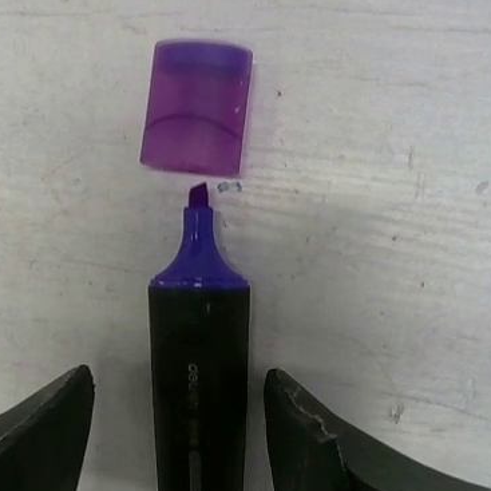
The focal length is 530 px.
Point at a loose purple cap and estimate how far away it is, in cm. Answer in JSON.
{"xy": [195, 106], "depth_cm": 13.0}
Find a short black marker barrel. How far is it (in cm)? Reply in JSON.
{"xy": [200, 410], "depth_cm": 13.9}
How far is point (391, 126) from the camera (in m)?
0.135
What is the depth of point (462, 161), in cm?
13.3
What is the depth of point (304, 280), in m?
0.145
